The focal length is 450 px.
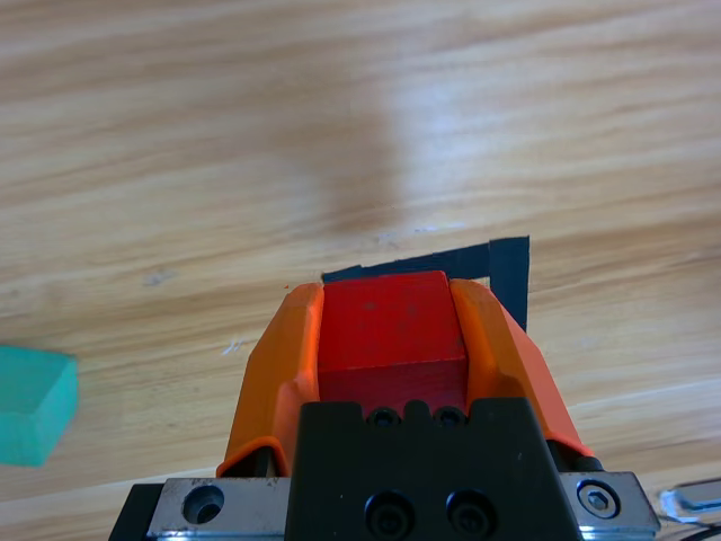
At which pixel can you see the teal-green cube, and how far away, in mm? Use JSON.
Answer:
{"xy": [35, 404], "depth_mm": 206}

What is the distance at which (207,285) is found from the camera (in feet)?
0.72

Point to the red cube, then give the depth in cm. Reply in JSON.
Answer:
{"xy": [392, 327], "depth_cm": 12.6}

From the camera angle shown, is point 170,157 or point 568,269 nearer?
point 170,157

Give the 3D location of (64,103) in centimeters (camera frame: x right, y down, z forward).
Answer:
(-11.5, -6.7, 17.1)

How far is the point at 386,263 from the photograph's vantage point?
0.22m

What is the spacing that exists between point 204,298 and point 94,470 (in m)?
0.16

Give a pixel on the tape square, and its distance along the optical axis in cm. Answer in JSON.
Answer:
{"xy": [507, 271], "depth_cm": 22.4}

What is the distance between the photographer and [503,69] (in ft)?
0.57

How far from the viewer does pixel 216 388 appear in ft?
0.83

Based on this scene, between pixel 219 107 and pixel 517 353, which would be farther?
pixel 219 107

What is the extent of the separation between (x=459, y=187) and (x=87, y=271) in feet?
0.59

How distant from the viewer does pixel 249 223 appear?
20.2 centimetres

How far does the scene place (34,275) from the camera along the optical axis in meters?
0.21

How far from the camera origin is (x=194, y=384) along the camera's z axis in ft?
0.83

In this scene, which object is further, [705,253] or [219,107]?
[705,253]

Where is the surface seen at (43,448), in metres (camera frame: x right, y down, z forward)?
(-0.155, 0.086, 0.215)

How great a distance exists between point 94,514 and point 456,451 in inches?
13.57

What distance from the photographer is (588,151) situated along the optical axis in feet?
0.64

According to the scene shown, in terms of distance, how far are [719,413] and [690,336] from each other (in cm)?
8.4
